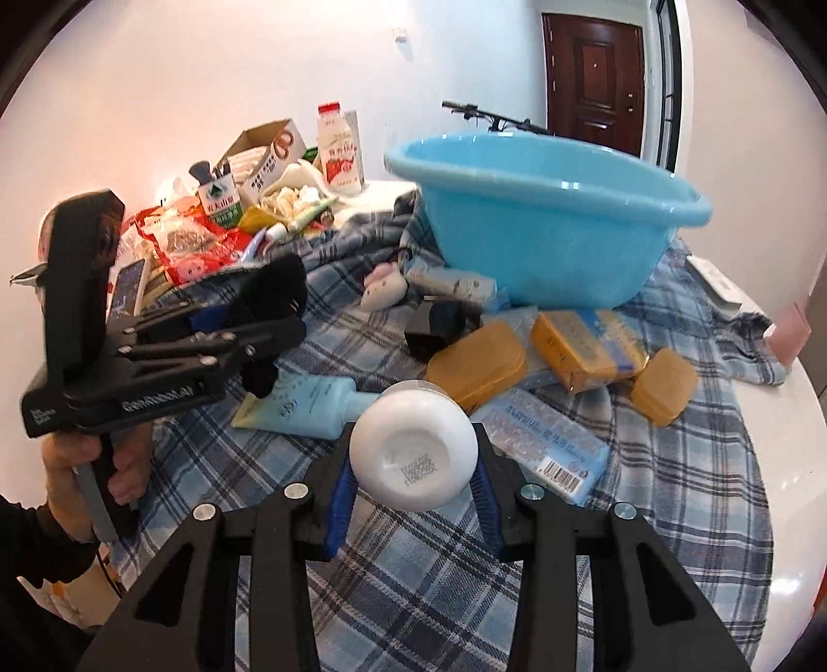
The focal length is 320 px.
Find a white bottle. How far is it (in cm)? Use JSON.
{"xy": [414, 445], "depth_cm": 9.2}
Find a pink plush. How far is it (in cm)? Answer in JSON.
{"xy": [383, 287], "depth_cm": 25.5}
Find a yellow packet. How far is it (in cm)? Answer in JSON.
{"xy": [584, 346], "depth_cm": 16.8}
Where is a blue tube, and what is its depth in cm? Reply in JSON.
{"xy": [310, 409], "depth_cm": 18.3}
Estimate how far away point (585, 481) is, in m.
0.131
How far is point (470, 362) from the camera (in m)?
0.186
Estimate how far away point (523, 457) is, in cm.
14.6
